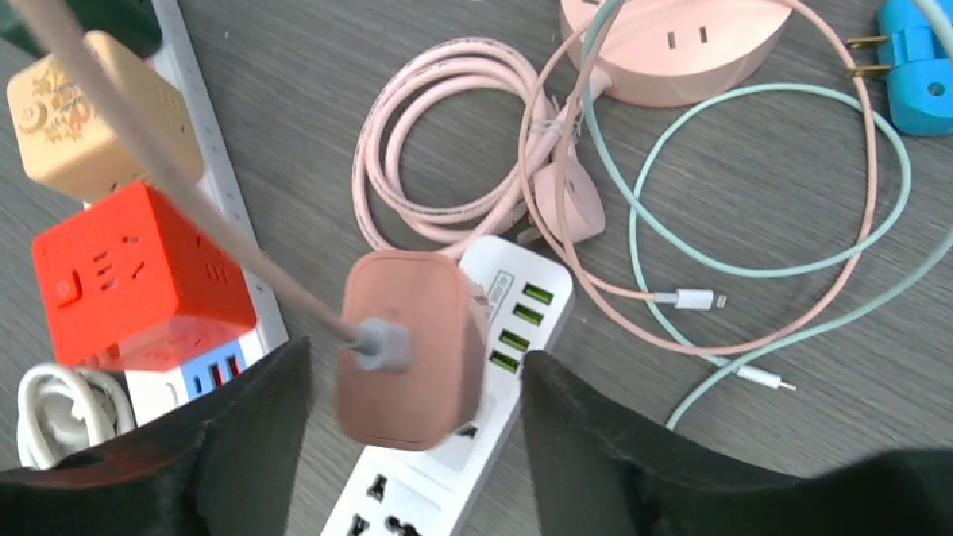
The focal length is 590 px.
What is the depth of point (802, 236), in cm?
24.7
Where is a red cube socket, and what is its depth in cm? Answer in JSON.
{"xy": [146, 300], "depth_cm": 22.3}
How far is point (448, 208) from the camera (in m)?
0.290
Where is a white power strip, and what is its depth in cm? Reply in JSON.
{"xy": [408, 496], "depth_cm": 24.2}
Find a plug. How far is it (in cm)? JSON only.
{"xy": [408, 401], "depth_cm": 14.6}
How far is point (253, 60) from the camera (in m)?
0.338
